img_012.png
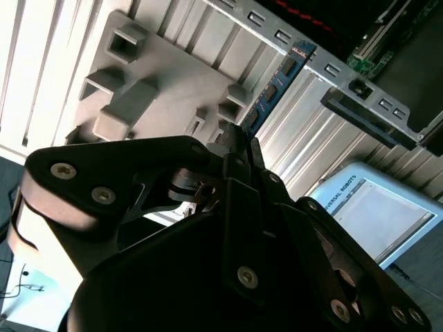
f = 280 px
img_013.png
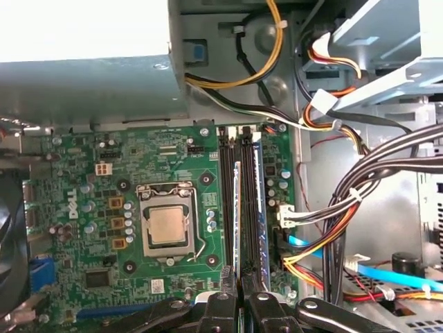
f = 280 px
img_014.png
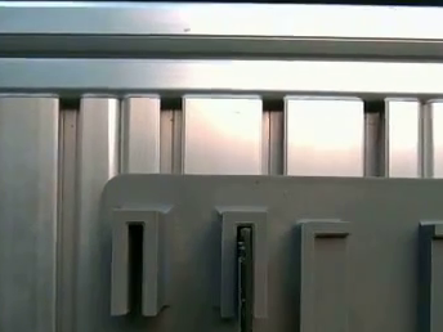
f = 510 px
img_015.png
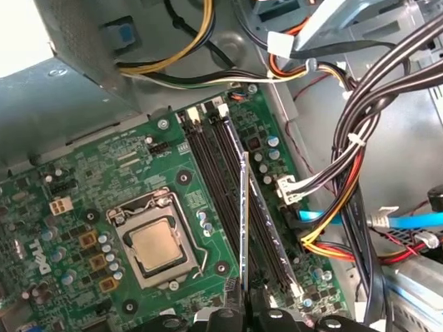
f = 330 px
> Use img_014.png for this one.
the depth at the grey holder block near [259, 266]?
17.3 centimeters.
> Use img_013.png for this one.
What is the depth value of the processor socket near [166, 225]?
24.6 centimeters.
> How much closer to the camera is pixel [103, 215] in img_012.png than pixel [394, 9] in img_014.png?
13.8 centimeters.
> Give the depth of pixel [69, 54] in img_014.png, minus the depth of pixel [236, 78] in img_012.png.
-16.5 centimeters.
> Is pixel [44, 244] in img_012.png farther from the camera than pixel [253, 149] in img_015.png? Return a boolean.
False
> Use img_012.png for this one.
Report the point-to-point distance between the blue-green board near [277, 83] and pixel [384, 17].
19.5 centimeters.
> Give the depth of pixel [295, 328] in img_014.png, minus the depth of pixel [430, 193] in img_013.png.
-9.8 centimeters.
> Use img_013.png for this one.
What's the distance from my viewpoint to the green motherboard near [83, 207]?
24.0 centimeters.
